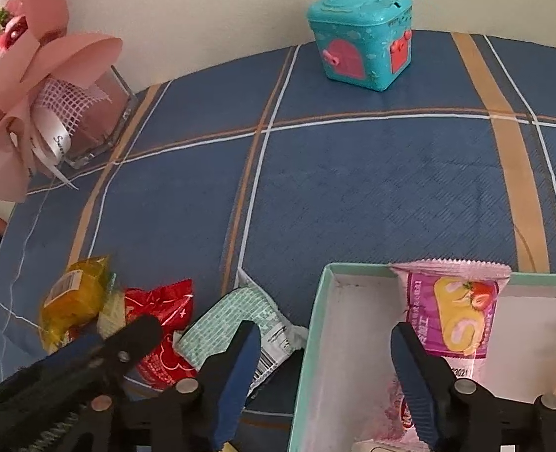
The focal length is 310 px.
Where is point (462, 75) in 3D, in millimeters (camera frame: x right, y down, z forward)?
(175, -155, 234)

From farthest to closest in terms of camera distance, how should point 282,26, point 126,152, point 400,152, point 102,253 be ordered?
point 126,152 > point 282,26 > point 102,253 > point 400,152

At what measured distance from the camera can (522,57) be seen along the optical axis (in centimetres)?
22.4

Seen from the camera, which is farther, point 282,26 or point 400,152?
point 282,26

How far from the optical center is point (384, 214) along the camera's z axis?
0.20 meters

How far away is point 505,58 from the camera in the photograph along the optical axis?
23.0 cm

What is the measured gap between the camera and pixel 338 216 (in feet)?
0.68

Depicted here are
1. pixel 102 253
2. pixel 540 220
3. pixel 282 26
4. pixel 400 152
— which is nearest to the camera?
pixel 540 220

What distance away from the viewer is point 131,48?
36.8 cm

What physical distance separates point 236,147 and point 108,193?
0.18 metres

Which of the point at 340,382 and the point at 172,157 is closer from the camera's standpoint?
the point at 340,382

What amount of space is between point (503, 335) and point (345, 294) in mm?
102

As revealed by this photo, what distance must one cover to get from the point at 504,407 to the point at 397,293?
11.5 cm

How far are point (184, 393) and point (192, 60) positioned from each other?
0.43 m

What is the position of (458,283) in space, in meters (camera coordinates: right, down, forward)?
(0.083, 0.026, 0.122)

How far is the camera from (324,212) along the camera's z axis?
8.32 inches

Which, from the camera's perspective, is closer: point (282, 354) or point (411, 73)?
point (282, 354)

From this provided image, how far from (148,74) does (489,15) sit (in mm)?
484

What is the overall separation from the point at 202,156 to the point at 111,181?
0.14 m

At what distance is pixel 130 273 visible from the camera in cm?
25.4

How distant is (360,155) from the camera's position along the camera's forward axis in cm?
22.3

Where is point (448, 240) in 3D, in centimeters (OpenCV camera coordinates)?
(10.7, 0.8, 17.2)

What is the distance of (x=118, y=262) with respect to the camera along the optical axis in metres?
0.27
